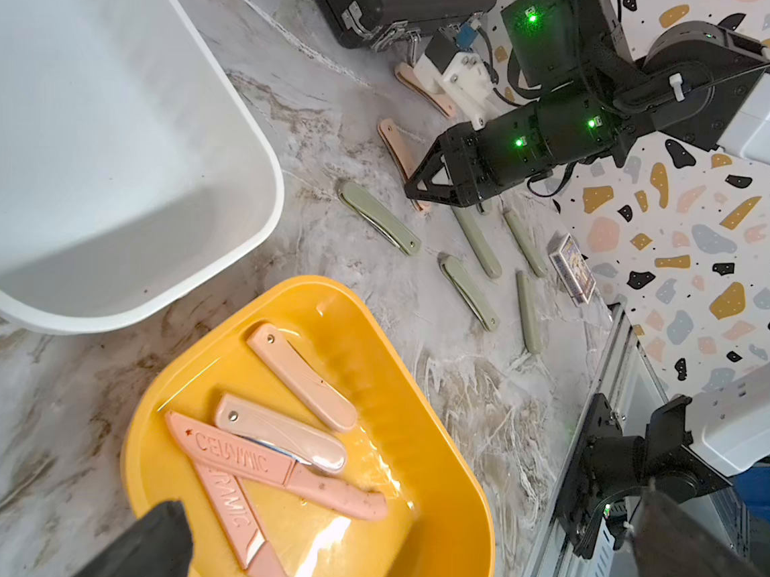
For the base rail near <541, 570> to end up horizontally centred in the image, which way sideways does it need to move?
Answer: left
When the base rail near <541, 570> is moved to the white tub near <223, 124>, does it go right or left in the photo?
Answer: left
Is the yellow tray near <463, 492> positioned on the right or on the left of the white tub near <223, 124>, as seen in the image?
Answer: right
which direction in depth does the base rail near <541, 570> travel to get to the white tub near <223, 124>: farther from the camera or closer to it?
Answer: closer
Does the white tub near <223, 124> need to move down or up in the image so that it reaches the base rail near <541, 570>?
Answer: down
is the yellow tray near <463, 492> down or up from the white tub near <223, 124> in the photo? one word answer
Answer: down
